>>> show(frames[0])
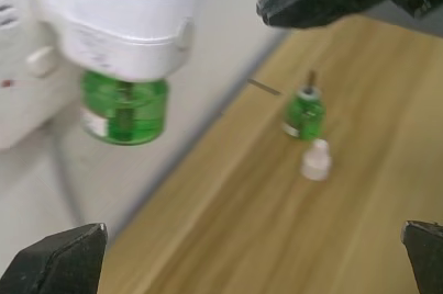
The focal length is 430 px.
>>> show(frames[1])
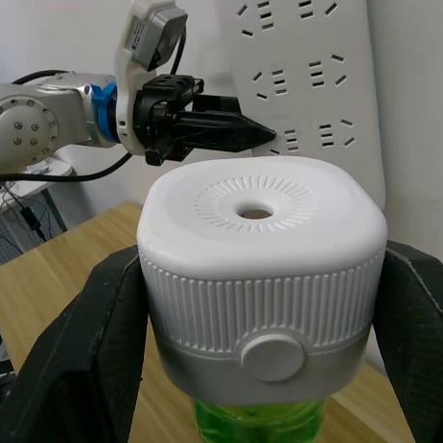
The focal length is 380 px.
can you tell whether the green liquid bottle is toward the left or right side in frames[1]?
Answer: Right
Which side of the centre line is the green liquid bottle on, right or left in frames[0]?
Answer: Left
